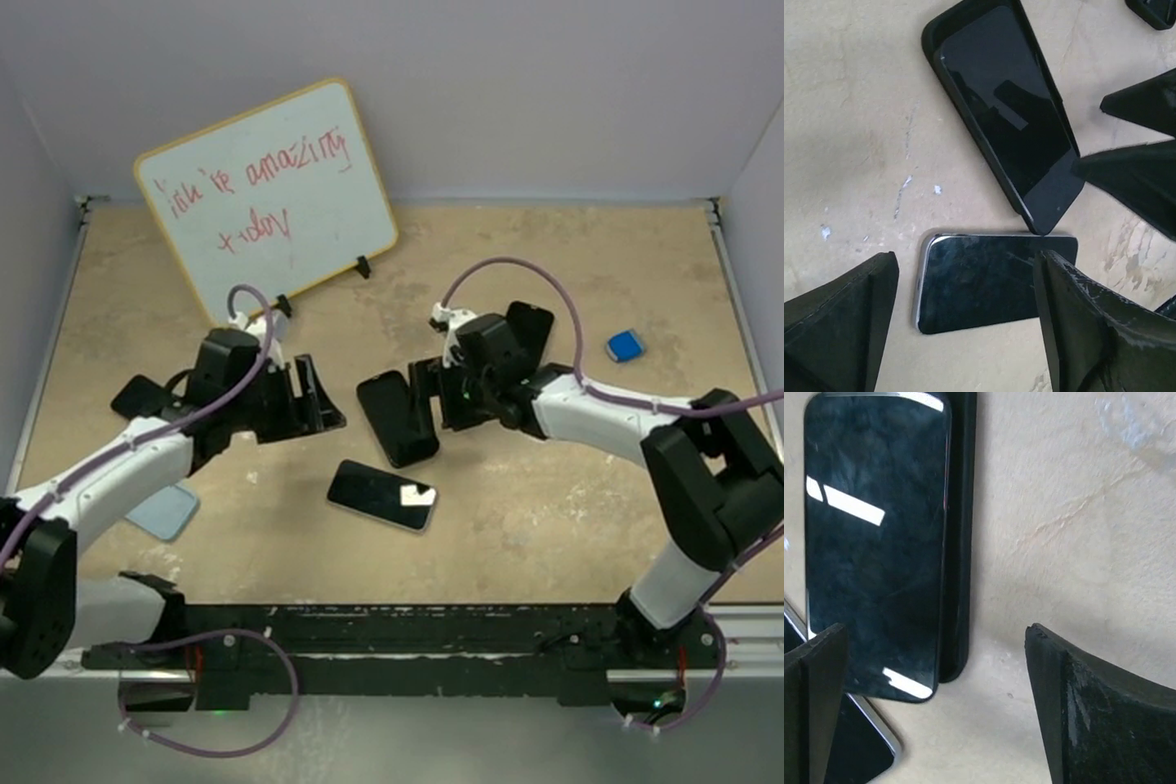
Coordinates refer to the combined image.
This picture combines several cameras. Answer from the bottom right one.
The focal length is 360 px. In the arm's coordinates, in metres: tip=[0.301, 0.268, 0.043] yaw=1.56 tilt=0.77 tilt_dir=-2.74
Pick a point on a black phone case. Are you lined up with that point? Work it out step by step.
Black phone case: pixel (960, 539)
Where the gripper would land if lowered vertically: (954, 617)
Gap right in the picture: about 0.003 m
Gap up in the picture: about 0.037 m
Picture right, in the arm's axes = (cos(yaw), sin(yaw)) = (cos(1.56), sin(1.56)) = (0.011, 1.000)
Picture up, in the arm's axes = (-sin(yaw), cos(yaw)) = (-1.000, 0.011)
Move = gap right * picture right + gap up * picture up = 0.003 * (0.011, 1.000) + 0.037 * (-1.000, 0.011) = (-0.037, 0.003) m
Goal = tip + move = (0.301, 0.268) + (-0.037, 0.003) = (0.264, 0.271) m
Length of the move = sqrt((-0.037)^2 + 0.003^2) = 0.037 m
Lined up (within 0.02 m)? 0.037 >= 0.02, so no
